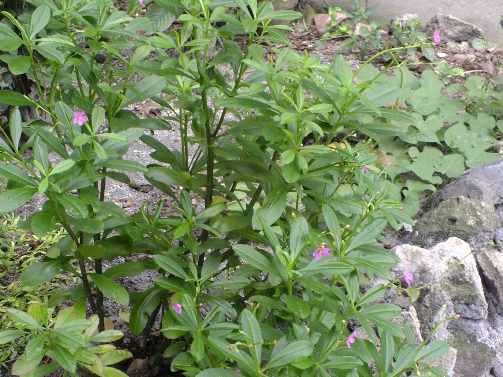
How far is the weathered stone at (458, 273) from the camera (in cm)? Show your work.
Opposite edges: (450, 237), (474, 319)
Physical size ≈ 39.8 cm
Size in pixels = sqrt((474 - 450)^2 + (319 - 237)^2) = 85 px
Focal length ≈ 540 px
Distance = focal length * physical size / size in pixels = 540 * 39.8 / 85 = 252.8 cm
